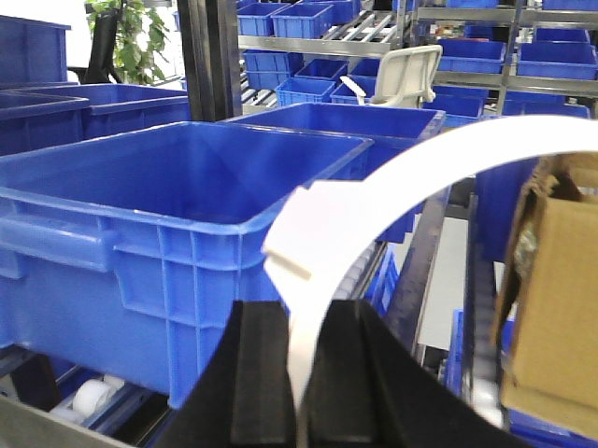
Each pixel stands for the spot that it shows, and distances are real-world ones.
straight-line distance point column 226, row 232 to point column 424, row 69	224 cm
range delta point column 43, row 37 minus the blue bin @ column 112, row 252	90 cm
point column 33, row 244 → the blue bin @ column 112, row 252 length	7 cm
